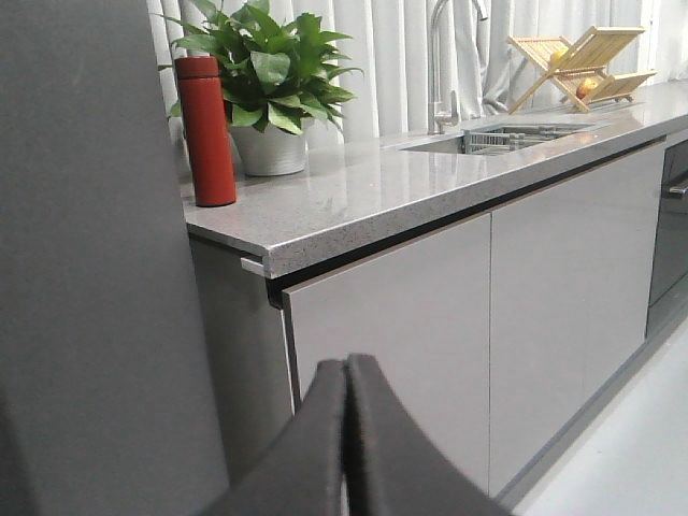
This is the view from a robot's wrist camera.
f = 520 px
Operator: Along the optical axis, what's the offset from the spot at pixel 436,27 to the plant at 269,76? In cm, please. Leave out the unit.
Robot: -57.2
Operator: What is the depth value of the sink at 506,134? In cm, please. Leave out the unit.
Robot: 152.8
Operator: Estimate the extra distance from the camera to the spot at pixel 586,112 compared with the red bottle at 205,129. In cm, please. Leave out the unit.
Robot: 101.1
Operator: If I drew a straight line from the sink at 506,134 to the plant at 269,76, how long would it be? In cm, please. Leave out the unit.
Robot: 84.5
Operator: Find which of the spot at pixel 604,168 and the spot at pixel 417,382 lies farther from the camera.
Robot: spot at pixel 604,168
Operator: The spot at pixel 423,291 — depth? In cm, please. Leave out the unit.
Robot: 87.1
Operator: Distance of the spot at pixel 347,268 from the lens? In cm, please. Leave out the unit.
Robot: 73.8
